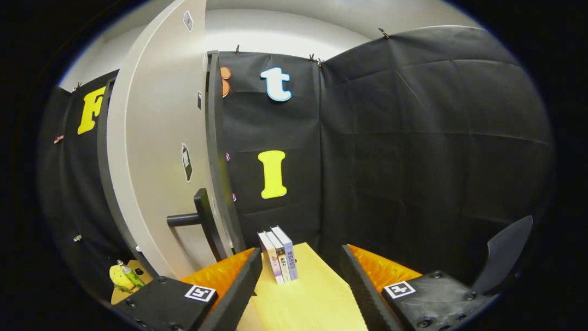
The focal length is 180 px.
Prompt: is the camera less than 470 mm away from the spot at pixel (270, 190)
Response: Nope

Prompt: Is the spot at pixel (397, 146) less than 400 mm away from where the picture was taken?
Response: Nope

Prompt: does the spot at pixel (434, 179) exceed 200 mm in distance from the camera
Response: Yep

Prompt: Let me know the depth of the spot at pixel (330, 235). Report lengths in millimetres.
Response: 1072

Prompt: How far back is the spot at pixel (356, 195) relative to the spot at pixel (374, 136), as seen by the camera, in millimetres?
Response: 138

Prompt: Which is at less depth: the light wooden tabletop near (306, 303) or the spot at pixel (306, 204)?
Response: light wooden tabletop near (306, 303)

